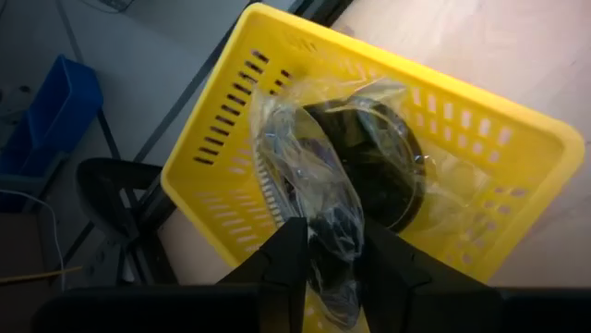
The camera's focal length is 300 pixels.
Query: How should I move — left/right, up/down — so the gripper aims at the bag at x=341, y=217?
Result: 0.1 inches right and 0.5 inches up
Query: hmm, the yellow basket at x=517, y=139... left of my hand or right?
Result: right
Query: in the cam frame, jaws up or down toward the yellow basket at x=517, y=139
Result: up
